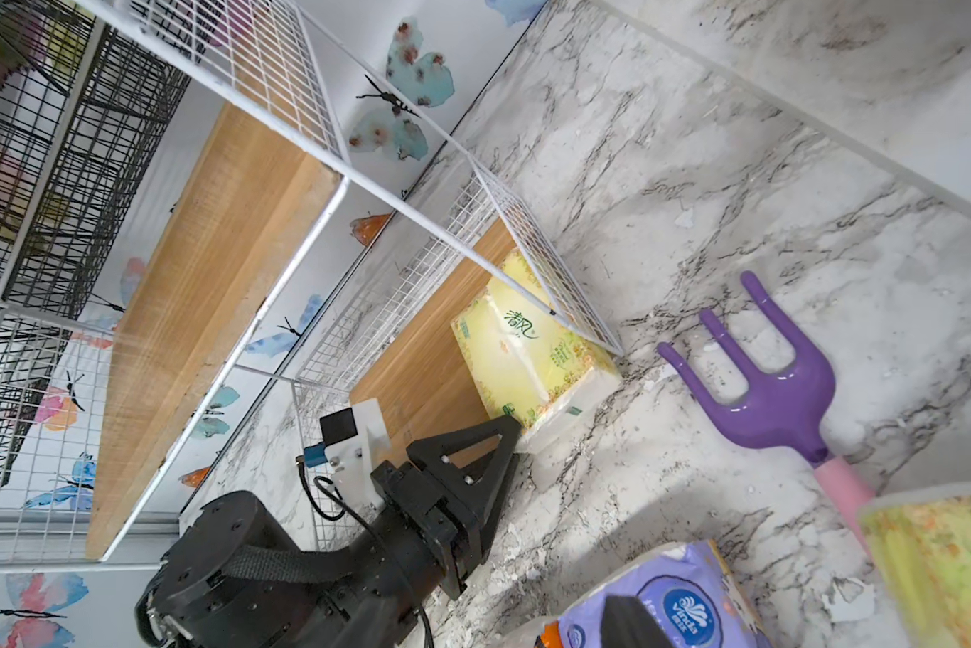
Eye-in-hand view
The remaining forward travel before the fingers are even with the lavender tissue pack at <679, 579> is 11.4 centimetres.
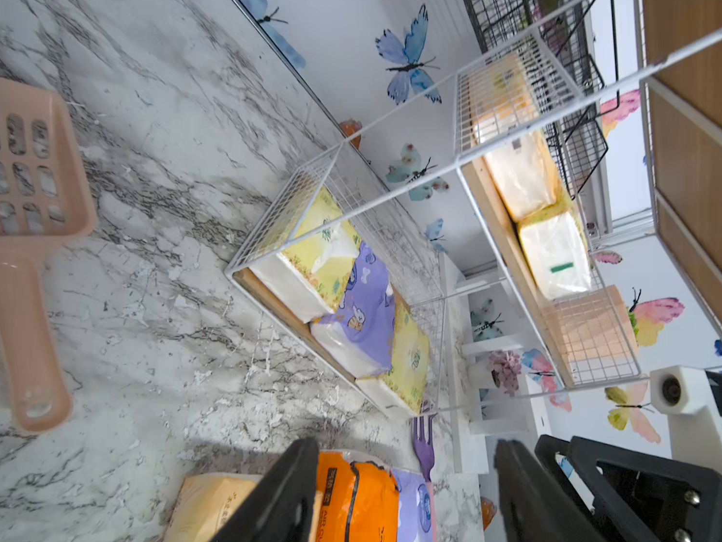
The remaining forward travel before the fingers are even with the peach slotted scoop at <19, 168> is 14.4 centimetres.
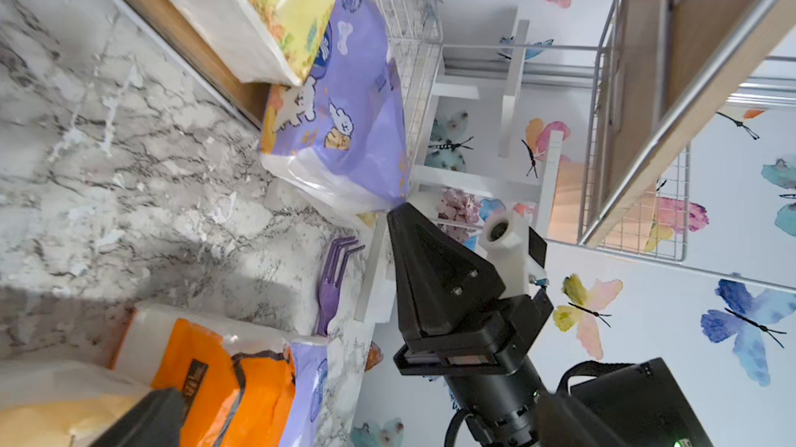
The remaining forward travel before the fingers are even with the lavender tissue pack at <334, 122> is 18.6 centimetres.
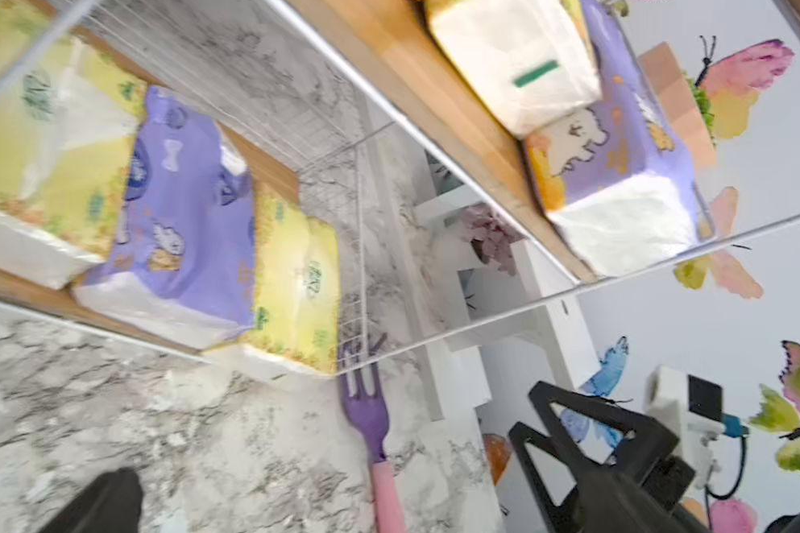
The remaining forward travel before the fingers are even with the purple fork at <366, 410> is 30.9 centimetres.
